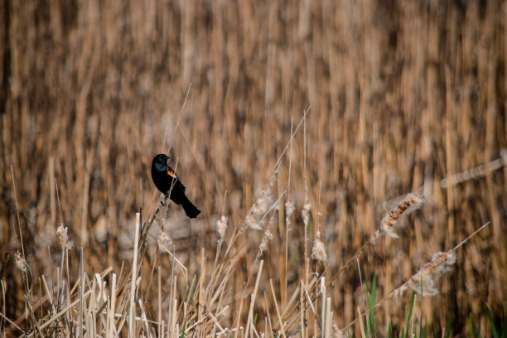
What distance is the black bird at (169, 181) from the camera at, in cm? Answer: 148.2 cm.
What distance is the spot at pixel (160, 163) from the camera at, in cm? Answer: 147.7 cm.
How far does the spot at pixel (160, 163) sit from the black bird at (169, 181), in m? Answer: 0.057 m.
